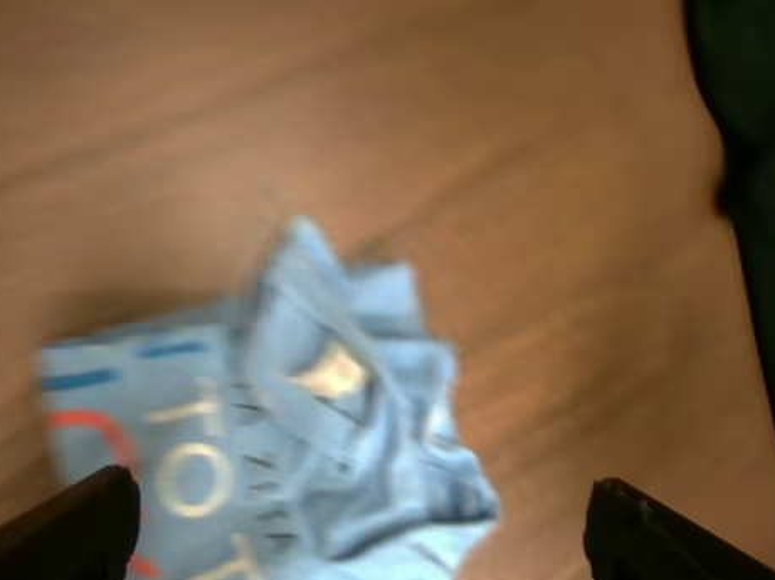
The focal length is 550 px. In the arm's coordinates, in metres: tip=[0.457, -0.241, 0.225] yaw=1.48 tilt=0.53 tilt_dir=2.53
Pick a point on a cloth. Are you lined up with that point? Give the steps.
Cloth: pixel (266, 402)
Where the gripper would land: (252, 360)
Error right in the picture ≈ 0.008 m
Error up in the picture ≈ -0.024 m
Picture right, in the arm's axes = (cos(yaw), sin(yaw)) = (cos(1.48), sin(1.48)) = (0.091, 0.996)
Picture up, in the arm's axes = (-sin(yaw), cos(yaw)) = (-0.996, 0.091)
Move = error right * picture right + error up * picture up = 0.008 * (0.091, 0.996) + (-0.024) * (-0.996, 0.091) = (0.025, 0.006) m
New position = tip + move = (0.457, -0.241) + (0.025, 0.006) = (0.482, -0.235) m
Distance to move = sqrt(0.025^2 + 0.006^2) = 0.026 m
Lined up (within 0.02 m)? 0.026 >= 0.02, so no
